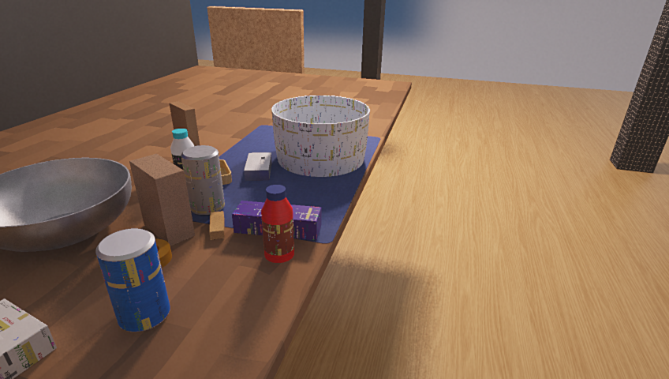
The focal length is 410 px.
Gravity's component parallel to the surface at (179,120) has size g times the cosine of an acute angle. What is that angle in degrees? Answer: 0°
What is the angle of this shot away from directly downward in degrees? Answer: 62°
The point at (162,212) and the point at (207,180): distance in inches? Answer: 4 in
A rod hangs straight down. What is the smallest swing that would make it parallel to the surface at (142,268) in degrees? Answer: 0°
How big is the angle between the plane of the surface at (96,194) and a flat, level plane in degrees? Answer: 37°
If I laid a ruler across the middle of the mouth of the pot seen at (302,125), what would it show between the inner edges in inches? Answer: 9 in
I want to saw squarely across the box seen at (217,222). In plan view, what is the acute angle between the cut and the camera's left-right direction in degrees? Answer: 14°
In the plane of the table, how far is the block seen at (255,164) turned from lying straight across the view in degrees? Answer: 86°
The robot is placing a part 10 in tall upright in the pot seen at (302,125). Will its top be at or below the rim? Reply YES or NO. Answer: NO
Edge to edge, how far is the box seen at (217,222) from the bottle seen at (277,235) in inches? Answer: 3 in
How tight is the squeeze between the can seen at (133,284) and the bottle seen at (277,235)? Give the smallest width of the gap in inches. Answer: 6 in
